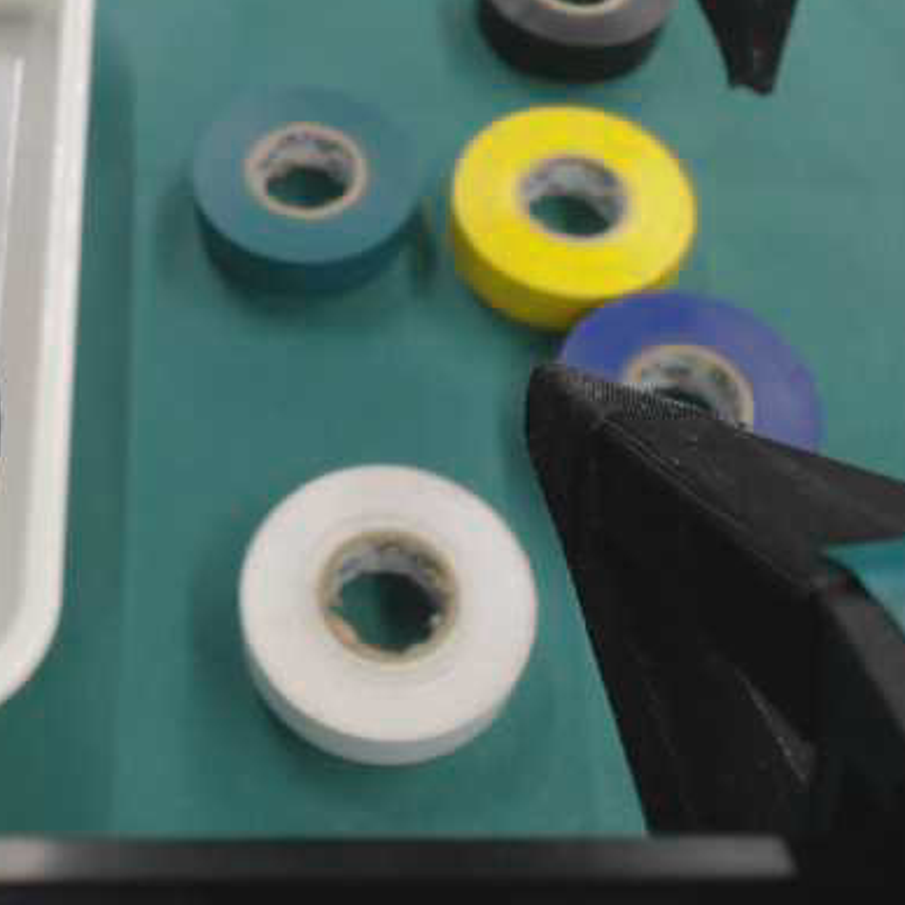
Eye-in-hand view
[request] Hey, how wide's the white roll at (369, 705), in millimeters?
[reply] About 75 millimeters
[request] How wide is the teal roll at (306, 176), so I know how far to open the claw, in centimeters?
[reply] About 6.9 centimeters
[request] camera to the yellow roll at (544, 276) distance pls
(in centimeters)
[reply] About 44.4 centimeters
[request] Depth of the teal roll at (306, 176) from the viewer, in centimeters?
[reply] About 48.4 centimeters
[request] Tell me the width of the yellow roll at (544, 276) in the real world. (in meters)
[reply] About 0.078 meters
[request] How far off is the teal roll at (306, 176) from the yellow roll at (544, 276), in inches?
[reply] About 3.4 inches
